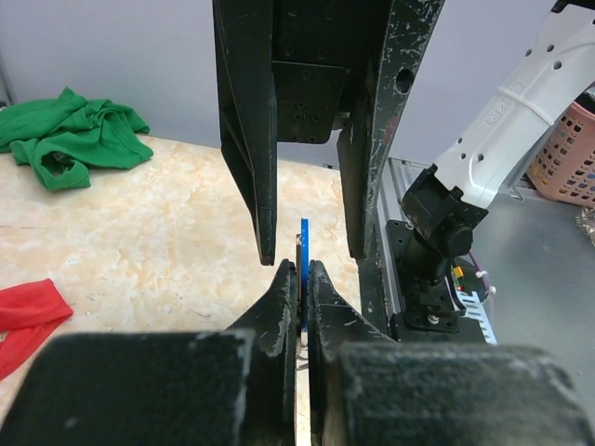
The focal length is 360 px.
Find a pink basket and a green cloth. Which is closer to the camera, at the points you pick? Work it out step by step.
Pink basket: pixel (561, 172), depth: about 69.4 cm
Green cloth: pixel (67, 135), depth: about 53.7 cm
Depths: 53.7 < 69.4
Answer: green cloth
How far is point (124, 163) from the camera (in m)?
0.568
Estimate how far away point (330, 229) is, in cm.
55.4
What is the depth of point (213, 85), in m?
0.671
